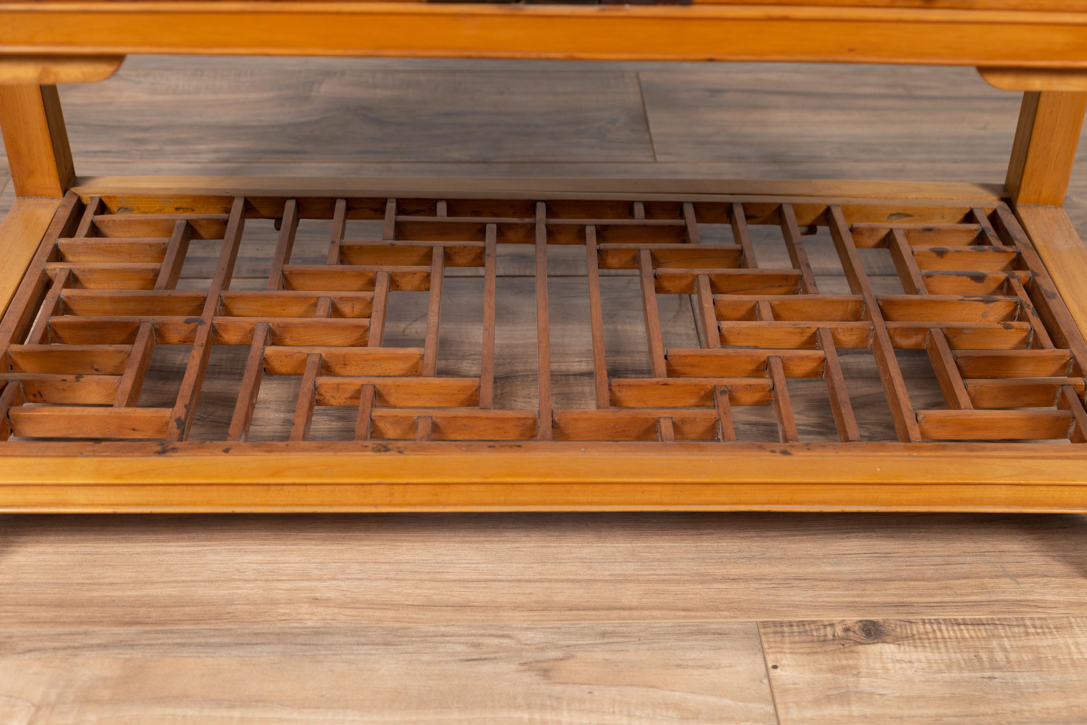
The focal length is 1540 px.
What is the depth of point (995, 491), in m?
1.264
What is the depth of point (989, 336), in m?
1.394
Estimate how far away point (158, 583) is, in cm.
126.5
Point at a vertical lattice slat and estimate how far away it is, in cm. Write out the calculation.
Pixel: (208, 325)
Opposite edges: (175, 438), (242, 197)
Size in pixels = √((242 - 175)² + (438 - 197)²) = 250 px
Physical size ≈ 22.0 cm
Distance from the camera = focal length × physical size / size in pixels = 1540 × 22.0 / 250 = 135.5 cm
